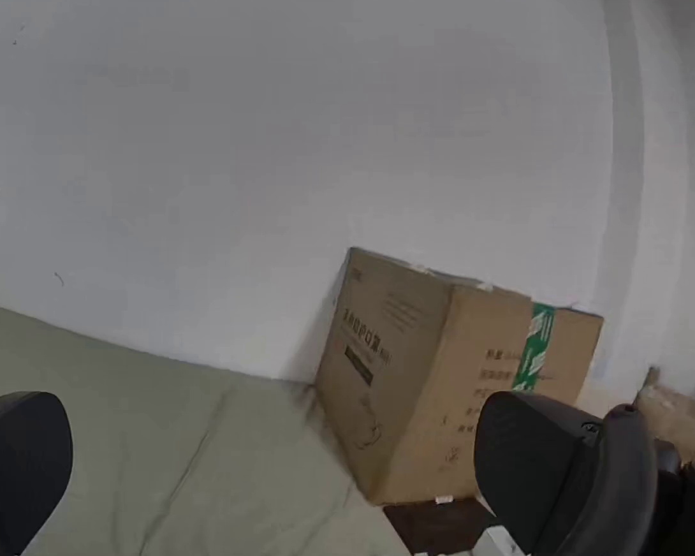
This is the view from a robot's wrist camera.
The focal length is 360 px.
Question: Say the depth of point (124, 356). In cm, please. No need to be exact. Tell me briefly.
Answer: I'd estimate 96 cm.

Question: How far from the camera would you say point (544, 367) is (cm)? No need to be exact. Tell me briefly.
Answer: The depth is 77 cm.

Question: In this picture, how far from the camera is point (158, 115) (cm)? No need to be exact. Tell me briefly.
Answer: Depth: 94 cm.

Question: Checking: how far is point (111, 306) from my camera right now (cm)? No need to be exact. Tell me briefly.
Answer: 100 cm or so.

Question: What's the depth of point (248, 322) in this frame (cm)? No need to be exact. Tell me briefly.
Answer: It's roughly 116 cm from the lens.

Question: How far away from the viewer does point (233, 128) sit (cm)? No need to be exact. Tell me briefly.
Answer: Roughly 103 cm from the viewpoint.

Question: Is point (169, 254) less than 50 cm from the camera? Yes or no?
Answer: No

